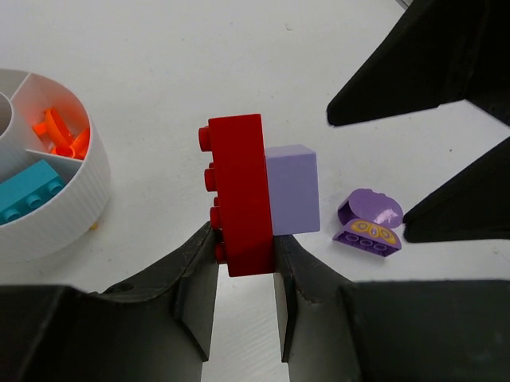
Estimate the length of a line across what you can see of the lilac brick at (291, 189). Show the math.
Real span ~ 1.8 cm
Endpoints: (269, 191), (317, 187)
Span in pixels = sqrt((317 - 269)**2 + (191 - 187)**2) = 48 px
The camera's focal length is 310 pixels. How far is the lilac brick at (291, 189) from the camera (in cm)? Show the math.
Distance from the camera = focal length * real span / span in pixels = 310 * 1.8 / 48 = 11.6 cm
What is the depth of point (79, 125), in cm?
27.1
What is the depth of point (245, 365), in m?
0.273
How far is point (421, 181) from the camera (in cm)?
40.5
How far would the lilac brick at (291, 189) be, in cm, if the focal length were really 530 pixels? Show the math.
Distance from the camera = focal length * real span / span in pixels = 530 * 1.8 / 48 = 19.9 cm
